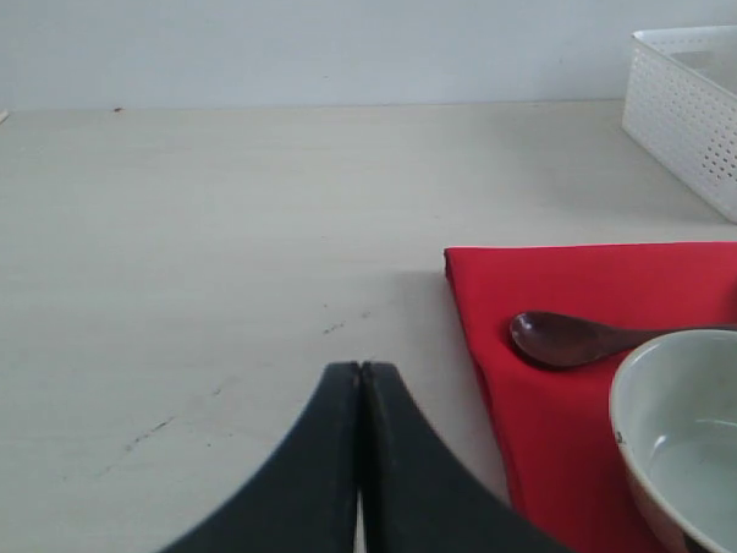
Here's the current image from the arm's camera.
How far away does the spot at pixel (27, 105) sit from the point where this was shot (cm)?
67.1cm

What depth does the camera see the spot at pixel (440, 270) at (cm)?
43.8cm

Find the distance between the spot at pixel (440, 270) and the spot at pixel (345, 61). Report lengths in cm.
32.5cm

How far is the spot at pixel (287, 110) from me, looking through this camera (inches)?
26.6in

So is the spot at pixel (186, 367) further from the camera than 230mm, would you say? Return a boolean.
true

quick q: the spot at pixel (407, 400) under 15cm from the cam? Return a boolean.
true

